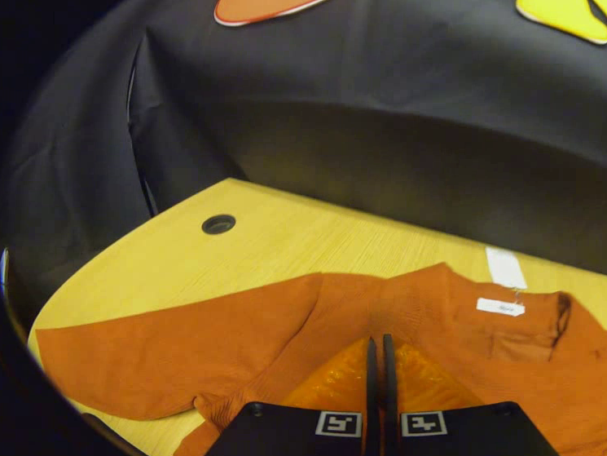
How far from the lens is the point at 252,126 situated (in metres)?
0.354

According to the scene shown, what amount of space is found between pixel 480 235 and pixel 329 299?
22.9 centimetres

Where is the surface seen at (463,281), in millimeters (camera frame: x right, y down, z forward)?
(168, 67, 235)

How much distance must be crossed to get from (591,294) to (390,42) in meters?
0.443

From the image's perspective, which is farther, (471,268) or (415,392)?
(471,268)

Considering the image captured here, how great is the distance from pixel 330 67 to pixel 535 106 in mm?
231

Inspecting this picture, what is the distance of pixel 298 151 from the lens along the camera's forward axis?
354mm

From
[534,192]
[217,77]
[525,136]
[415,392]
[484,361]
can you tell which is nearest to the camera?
[415,392]

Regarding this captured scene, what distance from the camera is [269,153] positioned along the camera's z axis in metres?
0.384

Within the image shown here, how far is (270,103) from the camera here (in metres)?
0.313

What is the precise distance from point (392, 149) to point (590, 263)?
0.353 metres

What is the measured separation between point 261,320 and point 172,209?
0.997ft

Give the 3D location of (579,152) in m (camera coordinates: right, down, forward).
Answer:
(0.276, -0.099, 0.143)

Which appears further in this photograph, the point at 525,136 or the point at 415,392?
the point at 525,136

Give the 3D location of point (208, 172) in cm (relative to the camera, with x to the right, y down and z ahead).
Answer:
(-19.2, -11.9, 48.1)

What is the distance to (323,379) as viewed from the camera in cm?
9.9

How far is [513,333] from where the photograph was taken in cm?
16.5

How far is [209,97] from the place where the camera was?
0.356 metres

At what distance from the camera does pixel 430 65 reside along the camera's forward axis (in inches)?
7.64

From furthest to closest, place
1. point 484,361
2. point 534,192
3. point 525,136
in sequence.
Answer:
point 534,192 → point 525,136 → point 484,361

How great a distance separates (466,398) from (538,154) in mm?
273

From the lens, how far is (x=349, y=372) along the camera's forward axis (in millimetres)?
102

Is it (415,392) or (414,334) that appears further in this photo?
(414,334)
